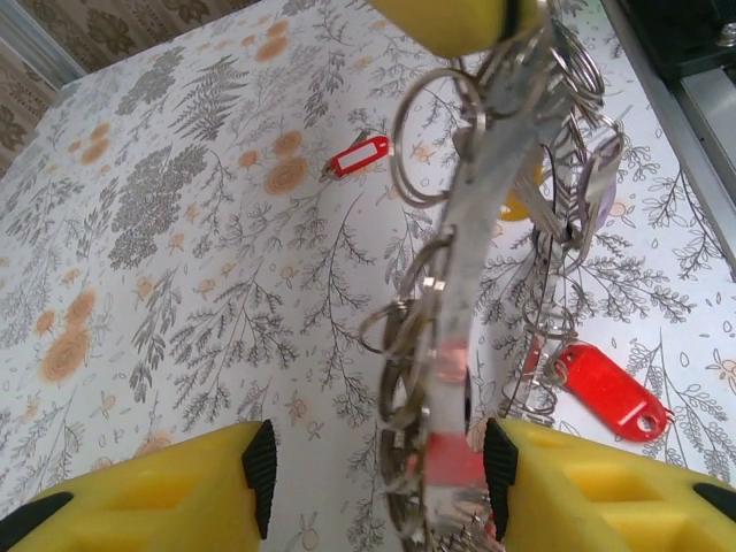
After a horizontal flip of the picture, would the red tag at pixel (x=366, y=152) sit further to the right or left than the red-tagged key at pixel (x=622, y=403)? right
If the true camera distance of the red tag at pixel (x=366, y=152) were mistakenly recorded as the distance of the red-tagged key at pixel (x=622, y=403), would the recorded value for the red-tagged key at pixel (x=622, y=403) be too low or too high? too high
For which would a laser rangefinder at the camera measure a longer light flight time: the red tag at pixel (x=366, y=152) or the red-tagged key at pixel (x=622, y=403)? the red tag
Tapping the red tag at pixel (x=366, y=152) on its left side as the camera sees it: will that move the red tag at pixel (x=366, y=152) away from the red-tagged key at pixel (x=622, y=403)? no
